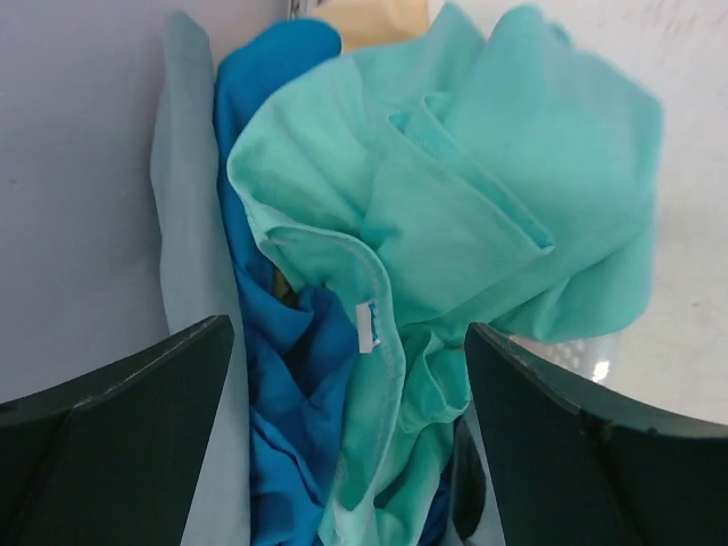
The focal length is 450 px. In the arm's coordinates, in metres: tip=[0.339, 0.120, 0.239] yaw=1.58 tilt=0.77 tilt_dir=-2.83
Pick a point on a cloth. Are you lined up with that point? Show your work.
Cloth: at (196, 270)
Where the gripper would land if lowered vertically: (405, 282)
Offset right in the image ≈ -0.084 m
Offset up in the image ≈ 0.011 m
Image right, in the arm's axes = (cos(yaw), sin(yaw)) = (cos(1.58), sin(1.58)) = (-0.009, 1.000)
Image up, in the arm's axes = (-sin(yaw), cos(yaw)) = (-1.000, -0.009)
Move = offset right · image right + offset up · image up = -0.084 · (-0.009, 1.000) + 0.011 · (-1.000, -0.009) = (-0.010, -0.084) m
New position = tip + move = (0.339, 0.120) + (-0.010, -0.084) = (0.329, 0.036) m
Distance to move = √((-0.010)² + (-0.084)²) = 0.085 m
Lined up (within 0.02 m)? 0.085 ≥ 0.02, so no
